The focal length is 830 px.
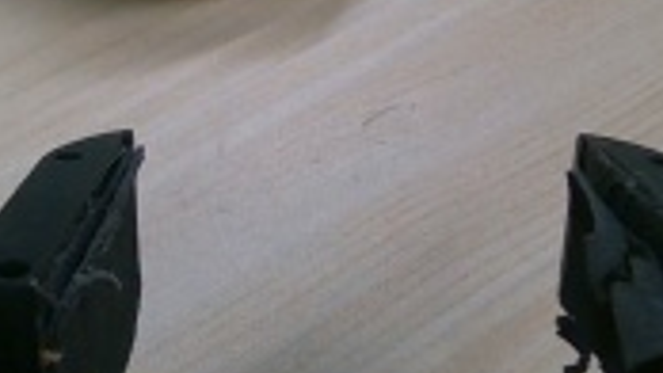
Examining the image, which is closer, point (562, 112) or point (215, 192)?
point (215, 192)

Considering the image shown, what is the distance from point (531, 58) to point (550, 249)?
0.045 meters

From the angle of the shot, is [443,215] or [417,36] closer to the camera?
[443,215]

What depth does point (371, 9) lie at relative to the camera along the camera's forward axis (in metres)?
0.176

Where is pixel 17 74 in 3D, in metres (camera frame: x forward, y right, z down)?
(0.154, -0.060, -0.022)

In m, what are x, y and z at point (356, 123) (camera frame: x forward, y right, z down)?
(0.161, 0.004, -0.012)

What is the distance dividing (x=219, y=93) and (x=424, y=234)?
0.156 feet

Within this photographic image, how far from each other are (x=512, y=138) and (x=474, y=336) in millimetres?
43

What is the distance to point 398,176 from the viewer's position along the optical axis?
0.156 m

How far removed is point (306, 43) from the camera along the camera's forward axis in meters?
0.169

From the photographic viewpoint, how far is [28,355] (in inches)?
2.69

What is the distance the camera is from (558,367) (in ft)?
0.466

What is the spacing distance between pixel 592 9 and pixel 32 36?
121 mm

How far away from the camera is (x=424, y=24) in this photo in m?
0.177

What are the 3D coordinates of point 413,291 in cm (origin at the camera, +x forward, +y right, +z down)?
(14.4, 1.4, 1.8)

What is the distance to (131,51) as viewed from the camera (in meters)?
0.161

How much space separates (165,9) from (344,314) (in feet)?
0.241

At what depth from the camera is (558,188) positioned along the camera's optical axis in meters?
0.161

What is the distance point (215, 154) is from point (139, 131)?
0.049 feet

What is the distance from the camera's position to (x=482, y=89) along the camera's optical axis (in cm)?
17.0
